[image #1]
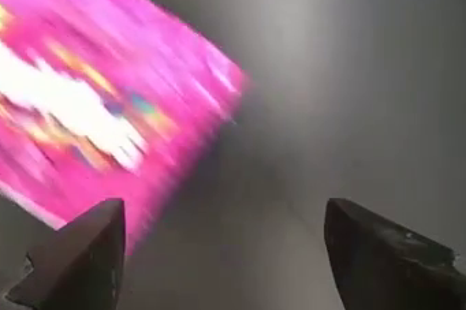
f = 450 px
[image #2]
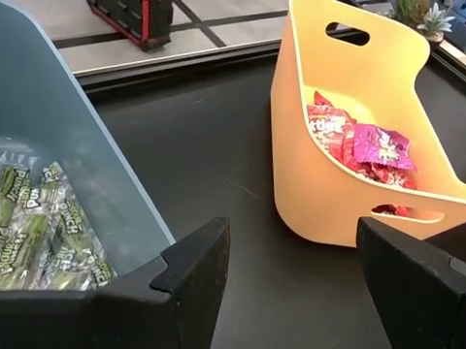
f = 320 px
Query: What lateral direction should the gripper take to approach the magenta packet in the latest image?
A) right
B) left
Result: A) right
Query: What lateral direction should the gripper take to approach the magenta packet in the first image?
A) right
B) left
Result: B) left
